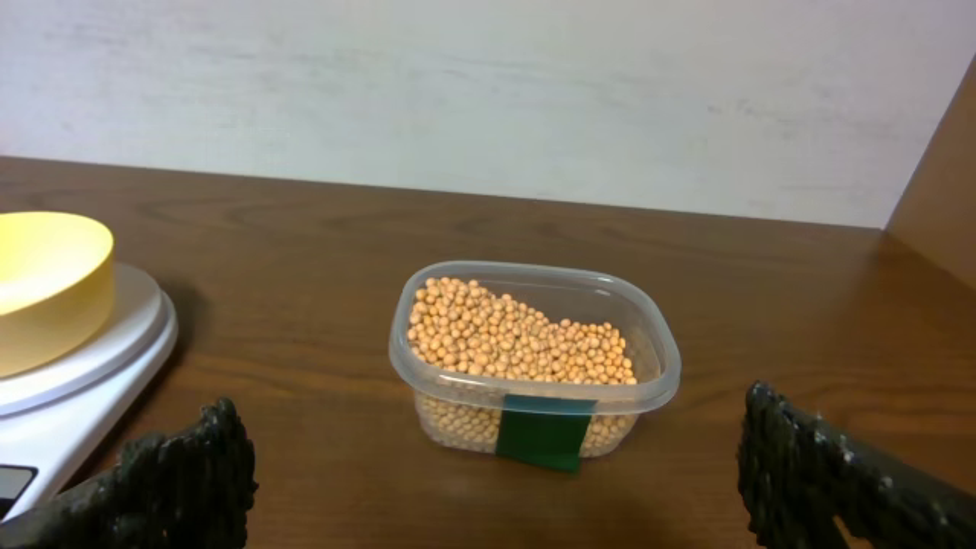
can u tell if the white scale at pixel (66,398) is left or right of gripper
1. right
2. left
2. left
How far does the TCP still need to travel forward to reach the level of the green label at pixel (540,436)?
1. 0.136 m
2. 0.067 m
1. 0.136 m
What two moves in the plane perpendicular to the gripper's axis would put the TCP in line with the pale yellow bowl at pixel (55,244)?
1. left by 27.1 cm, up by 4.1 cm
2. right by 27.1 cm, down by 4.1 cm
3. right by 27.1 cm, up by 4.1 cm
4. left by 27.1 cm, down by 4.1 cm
4. left by 27.1 cm, down by 4.1 cm
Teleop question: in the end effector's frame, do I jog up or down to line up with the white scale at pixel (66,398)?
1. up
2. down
2. down
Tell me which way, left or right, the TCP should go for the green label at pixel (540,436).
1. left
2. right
2. right
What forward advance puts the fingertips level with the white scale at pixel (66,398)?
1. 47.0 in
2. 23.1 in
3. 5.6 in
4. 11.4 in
3. 5.6 in
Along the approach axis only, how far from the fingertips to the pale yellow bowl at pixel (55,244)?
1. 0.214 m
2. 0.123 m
1. 0.214 m
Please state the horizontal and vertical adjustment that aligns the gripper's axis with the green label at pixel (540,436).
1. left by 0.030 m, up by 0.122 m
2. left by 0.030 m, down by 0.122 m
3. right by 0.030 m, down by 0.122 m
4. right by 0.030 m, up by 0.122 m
3. right by 0.030 m, down by 0.122 m
